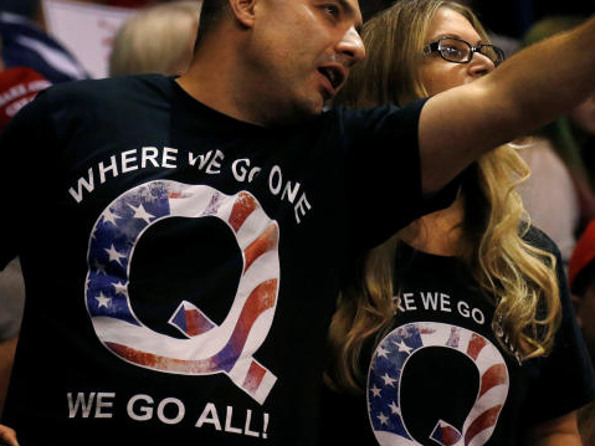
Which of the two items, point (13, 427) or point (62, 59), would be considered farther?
point (62, 59)

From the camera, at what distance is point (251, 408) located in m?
5.23

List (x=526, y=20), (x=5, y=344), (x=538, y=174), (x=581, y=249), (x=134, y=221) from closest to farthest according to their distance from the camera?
(x=134, y=221)
(x=5, y=344)
(x=581, y=249)
(x=538, y=174)
(x=526, y=20)

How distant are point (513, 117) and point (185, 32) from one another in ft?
12.6

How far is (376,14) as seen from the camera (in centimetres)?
671

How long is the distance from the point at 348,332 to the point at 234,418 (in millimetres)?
875

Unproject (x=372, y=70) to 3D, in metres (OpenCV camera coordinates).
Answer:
(0.14, -0.30, 6.51)

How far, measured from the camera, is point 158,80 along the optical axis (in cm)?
571

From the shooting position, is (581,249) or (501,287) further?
(581,249)

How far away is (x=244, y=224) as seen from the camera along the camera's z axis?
5.34 m

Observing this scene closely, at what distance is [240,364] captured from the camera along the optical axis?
5237mm

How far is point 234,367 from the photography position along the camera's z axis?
523 cm

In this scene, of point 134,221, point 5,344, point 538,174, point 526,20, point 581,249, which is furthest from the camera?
point 526,20

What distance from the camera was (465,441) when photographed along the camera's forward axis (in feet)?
19.7

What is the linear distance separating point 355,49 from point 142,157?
475 mm

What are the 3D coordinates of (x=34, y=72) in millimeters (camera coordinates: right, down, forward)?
(-656, -374, 8330)

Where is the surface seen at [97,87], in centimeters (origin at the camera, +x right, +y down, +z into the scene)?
(-34, -23, 563)

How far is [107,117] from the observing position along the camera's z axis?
5.50m

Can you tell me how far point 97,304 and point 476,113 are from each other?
0.67 meters

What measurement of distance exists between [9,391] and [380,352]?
2.62 feet

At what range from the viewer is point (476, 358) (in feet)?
19.8

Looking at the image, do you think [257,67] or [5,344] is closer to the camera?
[257,67]

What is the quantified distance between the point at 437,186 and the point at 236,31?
51 cm
